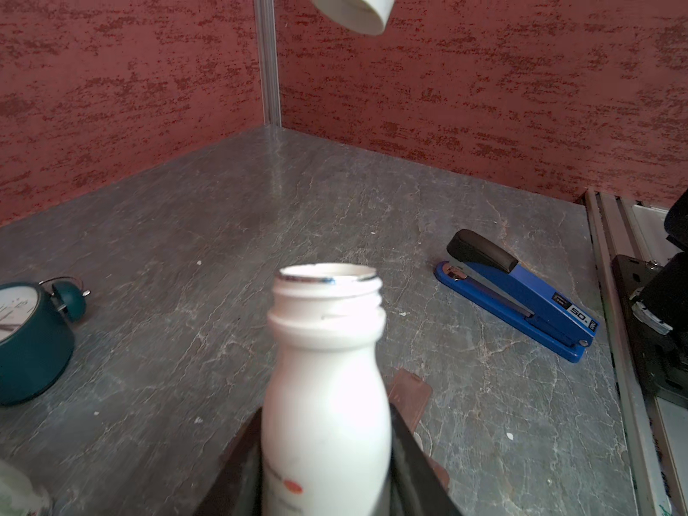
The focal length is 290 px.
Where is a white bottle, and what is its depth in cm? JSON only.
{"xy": [326, 416], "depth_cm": 6.3}
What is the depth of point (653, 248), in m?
0.401
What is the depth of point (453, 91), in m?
0.569
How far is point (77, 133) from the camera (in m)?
0.458
